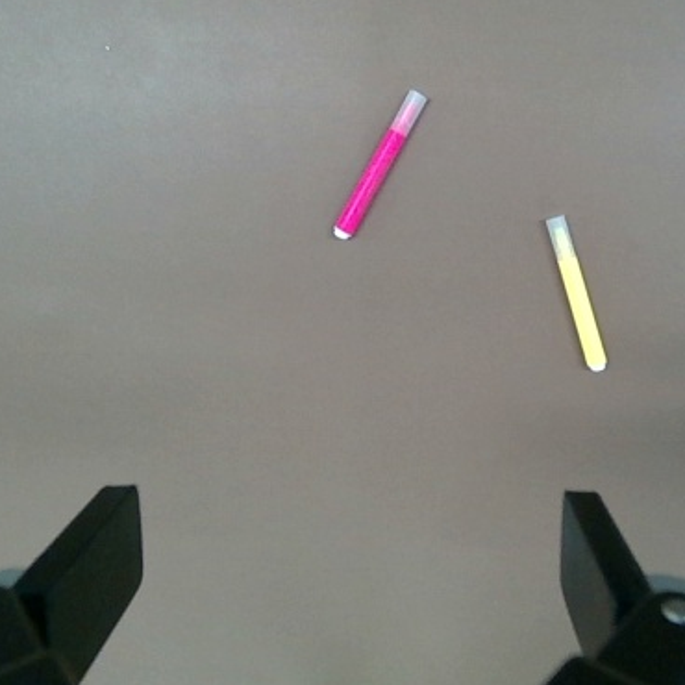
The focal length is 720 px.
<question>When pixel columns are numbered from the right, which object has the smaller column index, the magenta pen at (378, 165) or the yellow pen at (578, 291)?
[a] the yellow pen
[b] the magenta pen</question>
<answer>[a] the yellow pen</answer>
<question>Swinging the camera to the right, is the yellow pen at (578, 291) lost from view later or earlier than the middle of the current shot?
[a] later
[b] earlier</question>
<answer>[a] later</answer>
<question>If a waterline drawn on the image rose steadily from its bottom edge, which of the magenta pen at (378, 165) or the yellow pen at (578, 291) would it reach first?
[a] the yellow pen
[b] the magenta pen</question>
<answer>[a] the yellow pen</answer>
